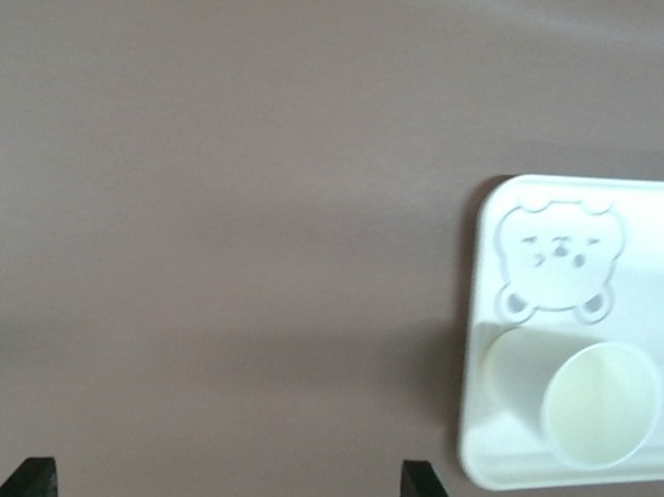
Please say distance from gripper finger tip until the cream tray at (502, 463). 31.6 cm
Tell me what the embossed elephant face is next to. The embossed face looks like a bear rather than an elephant, and it is next to a white cup.
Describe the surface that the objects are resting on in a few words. A plain, smooth greyish-brown surface
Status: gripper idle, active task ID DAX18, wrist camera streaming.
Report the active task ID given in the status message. DAX18
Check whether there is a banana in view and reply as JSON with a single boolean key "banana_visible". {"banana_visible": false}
